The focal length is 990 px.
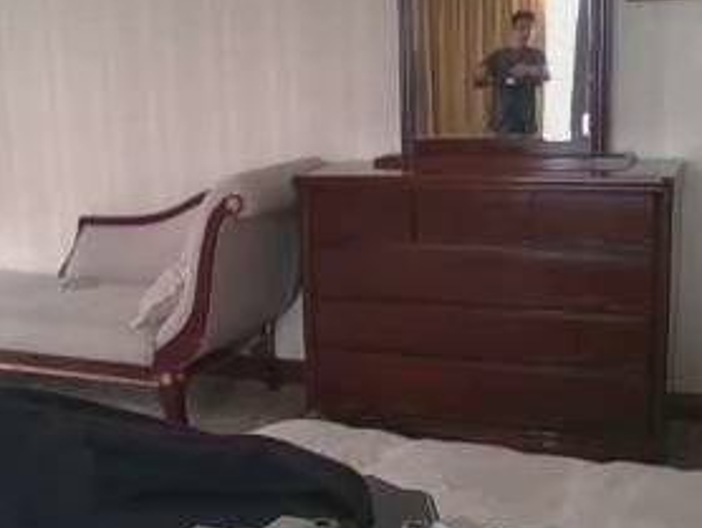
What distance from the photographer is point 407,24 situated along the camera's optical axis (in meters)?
3.42

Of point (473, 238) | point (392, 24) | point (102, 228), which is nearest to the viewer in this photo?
point (473, 238)

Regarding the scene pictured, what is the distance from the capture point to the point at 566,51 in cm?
327.6

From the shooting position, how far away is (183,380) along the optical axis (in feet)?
10.61

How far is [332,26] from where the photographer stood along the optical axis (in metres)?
3.58

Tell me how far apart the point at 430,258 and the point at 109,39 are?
170.0 cm

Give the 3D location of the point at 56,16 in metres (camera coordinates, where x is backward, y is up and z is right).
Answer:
(-3.980, 1.008, -1.198)

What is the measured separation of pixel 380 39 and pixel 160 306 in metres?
1.22

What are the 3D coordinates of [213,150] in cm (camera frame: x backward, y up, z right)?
(-384.6, 44.3, -53.9)

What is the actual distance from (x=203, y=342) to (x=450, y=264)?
0.83 metres

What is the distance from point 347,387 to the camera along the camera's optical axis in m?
3.29

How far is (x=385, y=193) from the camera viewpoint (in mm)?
3112

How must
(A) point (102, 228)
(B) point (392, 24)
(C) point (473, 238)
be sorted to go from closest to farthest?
(C) point (473, 238), (B) point (392, 24), (A) point (102, 228)

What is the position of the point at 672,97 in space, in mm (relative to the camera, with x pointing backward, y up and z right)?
(-3219, 535, 1029)

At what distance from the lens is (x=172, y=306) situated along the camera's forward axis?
3254 millimetres

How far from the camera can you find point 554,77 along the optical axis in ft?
10.85

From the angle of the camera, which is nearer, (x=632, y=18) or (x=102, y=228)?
(x=632, y=18)

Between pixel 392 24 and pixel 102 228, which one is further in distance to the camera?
pixel 102 228

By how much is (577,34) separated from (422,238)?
33.66 inches

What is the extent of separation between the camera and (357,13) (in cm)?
353.3

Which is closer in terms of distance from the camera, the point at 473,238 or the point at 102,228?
the point at 473,238

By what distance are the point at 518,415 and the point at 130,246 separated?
1709mm

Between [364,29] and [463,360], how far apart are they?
4.092ft
